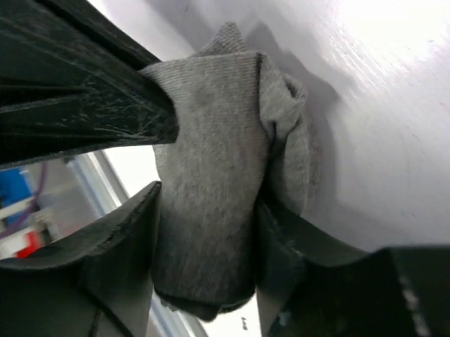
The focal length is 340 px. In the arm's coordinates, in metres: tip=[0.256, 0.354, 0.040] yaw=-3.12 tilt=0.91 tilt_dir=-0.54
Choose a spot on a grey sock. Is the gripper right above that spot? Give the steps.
Grey sock: at (243, 127)
Going straight down, the gripper lands at: (232, 173)
Gap right in the picture ≈ 0.027 m
Gap up in the picture ≈ 0.037 m
Picture right, in the arm's axes = (cos(yaw), sin(yaw)) = (cos(-3.12), sin(-3.12)) = (-1.000, -0.022)
Picture up, in the arm's axes = (-sin(yaw), cos(yaw)) = (0.022, -1.000)
Move = gap right × picture right + gap up × picture up = 0.027 × (-1.000, -0.022) + 0.037 × (0.022, -1.000) = (-0.026, -0.038) m
New position = tip + move = (0.256, 0.354) + (-0.026, -0.038) = (0.230, 0.316) m
Distance to move = √((-0.026)² + (-0.038)²) = 0.046 m
Lined up (within 0.02 m)? 0.046 ≥ 0.02, so no
